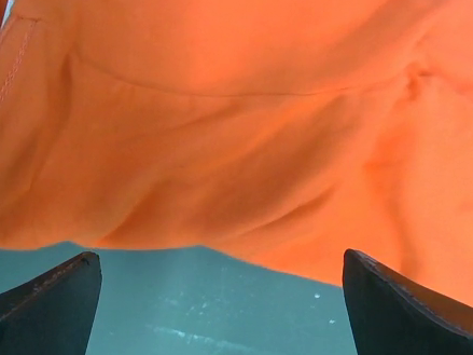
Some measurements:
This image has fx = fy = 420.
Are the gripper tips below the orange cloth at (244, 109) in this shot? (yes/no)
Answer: Yes.
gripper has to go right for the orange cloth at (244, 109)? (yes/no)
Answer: Yes.
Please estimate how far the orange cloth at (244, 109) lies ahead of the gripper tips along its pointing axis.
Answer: 9.0 cm.
